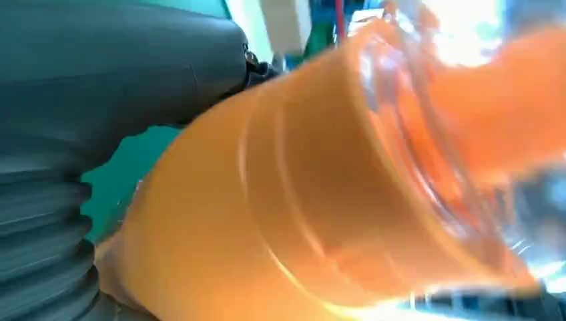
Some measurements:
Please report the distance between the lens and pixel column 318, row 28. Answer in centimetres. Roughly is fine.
270 cm
